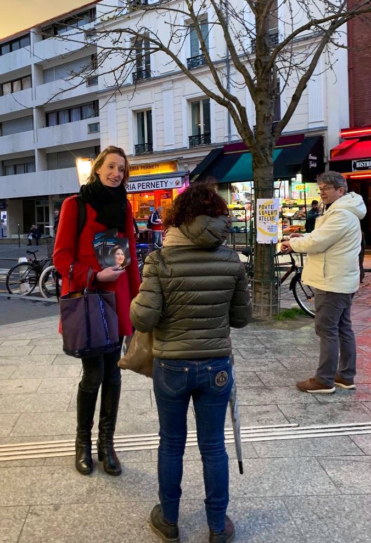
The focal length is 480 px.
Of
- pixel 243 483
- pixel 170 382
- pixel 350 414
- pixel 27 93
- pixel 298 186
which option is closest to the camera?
pixel 170 382

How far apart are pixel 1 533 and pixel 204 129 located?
1988 centimetres

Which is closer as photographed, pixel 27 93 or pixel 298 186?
pixel 298 186

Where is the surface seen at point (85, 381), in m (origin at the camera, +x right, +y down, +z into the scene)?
(-0.62, 0.69, 3.02)

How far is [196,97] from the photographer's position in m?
20.8

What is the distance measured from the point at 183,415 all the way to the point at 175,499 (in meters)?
0.42

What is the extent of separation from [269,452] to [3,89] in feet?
121

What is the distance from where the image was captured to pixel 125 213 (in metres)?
3.24

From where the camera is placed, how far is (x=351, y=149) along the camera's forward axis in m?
15.8

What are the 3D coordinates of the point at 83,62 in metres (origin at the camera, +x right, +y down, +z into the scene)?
(-6.07, -12.43, 28.81)

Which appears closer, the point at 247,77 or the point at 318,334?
the point at 318,334

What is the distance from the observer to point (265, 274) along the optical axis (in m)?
7.60

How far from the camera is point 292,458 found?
327cm

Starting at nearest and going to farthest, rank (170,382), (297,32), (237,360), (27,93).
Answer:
(170,382)
(237,360)
(297,32)
(27,93)

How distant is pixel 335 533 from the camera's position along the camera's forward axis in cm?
246

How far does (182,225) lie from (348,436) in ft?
7.59

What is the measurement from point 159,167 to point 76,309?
64.3 feet

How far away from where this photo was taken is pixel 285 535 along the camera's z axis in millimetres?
2457

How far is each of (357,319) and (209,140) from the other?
14.4 meters

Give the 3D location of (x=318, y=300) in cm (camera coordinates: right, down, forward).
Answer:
(123, 27, 449)

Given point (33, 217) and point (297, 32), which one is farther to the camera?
point (33, 217)

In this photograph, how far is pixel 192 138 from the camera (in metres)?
20.9

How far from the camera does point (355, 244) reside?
4.38 metres
